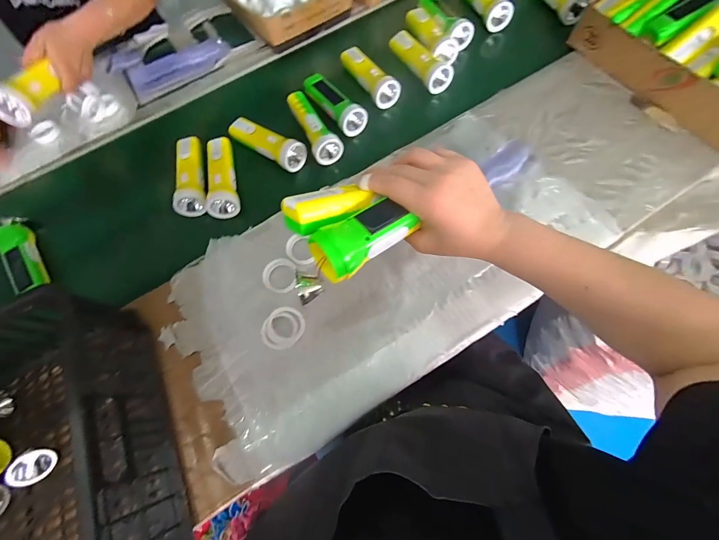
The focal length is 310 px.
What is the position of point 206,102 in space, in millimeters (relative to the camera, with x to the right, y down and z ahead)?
(-373, -407, 749)

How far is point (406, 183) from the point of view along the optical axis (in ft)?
0.89

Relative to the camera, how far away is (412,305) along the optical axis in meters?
0.45

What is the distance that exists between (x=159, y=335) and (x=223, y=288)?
11.3 cm

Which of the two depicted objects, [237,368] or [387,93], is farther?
[387,93]

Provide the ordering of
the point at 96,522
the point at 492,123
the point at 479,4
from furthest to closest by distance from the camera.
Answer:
the point at 479,4
the point at 492,123
the point at 96,522

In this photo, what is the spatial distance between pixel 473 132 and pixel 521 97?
0.328 ft

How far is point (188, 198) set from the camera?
530 mm

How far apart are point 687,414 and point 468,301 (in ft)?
0.82

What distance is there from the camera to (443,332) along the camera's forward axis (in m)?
0.43

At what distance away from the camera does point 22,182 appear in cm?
61.6

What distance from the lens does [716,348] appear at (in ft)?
0.72

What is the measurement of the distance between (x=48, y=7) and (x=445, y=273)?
88.4 cm

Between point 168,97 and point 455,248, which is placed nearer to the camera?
point 455,248

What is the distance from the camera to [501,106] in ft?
1.77

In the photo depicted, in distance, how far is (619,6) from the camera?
468 mm

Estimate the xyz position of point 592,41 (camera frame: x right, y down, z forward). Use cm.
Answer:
(39.3, -38.4, 51.8)

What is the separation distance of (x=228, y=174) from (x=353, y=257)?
1.255 feet

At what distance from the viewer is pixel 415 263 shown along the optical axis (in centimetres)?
47.4

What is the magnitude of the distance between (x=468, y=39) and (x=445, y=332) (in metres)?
0.55

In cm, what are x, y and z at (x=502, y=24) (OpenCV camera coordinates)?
(27.4, -47.2, 59.1)

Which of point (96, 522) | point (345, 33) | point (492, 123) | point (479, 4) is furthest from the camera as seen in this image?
point (345, 33)

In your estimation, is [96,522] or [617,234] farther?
[617,234]
